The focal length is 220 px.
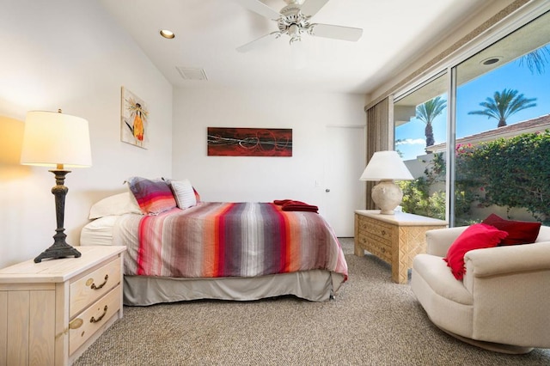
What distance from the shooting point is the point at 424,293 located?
5.03 feet

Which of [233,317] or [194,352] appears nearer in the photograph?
[194,352]

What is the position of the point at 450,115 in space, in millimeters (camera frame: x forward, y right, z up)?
(2398, 1904, 731)

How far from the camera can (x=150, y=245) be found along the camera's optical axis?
1.66 metres

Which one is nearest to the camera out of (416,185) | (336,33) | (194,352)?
(194,352)

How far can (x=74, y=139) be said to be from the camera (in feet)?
4.04

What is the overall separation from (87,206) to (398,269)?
2.83 m

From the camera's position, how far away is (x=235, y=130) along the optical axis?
372 centimetres

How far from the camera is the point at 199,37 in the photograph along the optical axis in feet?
7.89

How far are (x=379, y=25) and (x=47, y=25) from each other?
271 cm

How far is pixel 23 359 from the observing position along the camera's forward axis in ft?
3.46

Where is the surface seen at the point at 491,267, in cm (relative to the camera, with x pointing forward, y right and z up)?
(118, 115, -45)

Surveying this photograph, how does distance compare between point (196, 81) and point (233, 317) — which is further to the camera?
point (196, 81)

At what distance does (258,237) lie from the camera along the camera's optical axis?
172 centimetres

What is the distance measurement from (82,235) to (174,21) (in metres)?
2.10

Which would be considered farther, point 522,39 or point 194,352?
point 522,39

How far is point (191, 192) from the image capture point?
2551 mm

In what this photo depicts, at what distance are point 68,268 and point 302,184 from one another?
314 centimetres

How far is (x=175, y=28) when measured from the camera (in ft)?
7.48

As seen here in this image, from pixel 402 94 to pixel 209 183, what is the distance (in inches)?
129

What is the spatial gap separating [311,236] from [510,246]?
117cm

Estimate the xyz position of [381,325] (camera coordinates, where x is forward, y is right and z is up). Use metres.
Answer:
(1.51, 0.73, -0.97)

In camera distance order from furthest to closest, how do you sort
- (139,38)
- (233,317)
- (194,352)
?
(139,38) → (233,317) → (194,352)
